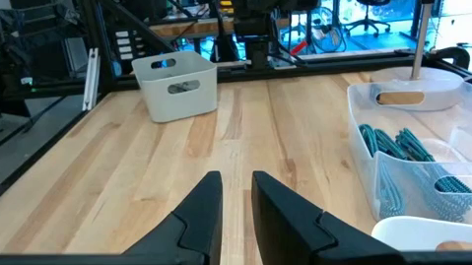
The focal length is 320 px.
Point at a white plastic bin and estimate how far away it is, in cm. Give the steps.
Location: (179, 92)
Edges: (141, 92), (215, 75)
Size in the image = √((215 − 141)² + (92 − 75)²) = 76 px
True size ≈ 13.1 cm
Depth = focal length × true size / size in the image = 320 × 13.1 / 76 = 55.2 cm
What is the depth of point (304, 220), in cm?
7.3
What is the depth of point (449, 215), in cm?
27.7
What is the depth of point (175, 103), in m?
0.56
